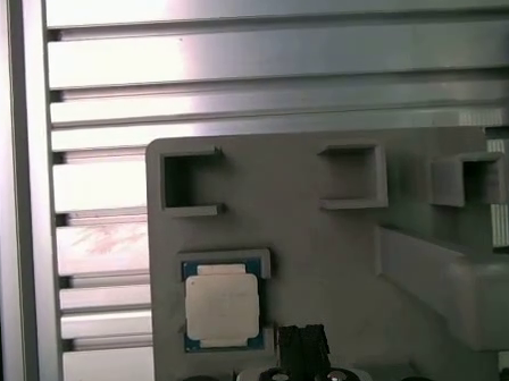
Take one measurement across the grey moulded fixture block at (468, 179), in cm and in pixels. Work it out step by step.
True size ≈ 4.5 cm
Opposite edges: (428, 183), (506, 176)
Apparent size = √((506 - 428)² + (183 - 176)²) = 78 px
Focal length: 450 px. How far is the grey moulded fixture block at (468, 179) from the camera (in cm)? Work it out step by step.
Distance from the camera = focal length · true size / apparent size = 450 · 4.5 / 78 = 26.0 cm
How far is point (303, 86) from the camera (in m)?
0.293
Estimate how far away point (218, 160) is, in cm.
28.4
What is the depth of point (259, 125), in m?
0.291
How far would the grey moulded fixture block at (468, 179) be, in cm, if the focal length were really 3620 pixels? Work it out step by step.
Distance from the camera = focal length · true size / apparent size = 3620 · 4.5 / 78 = 208.8 cm
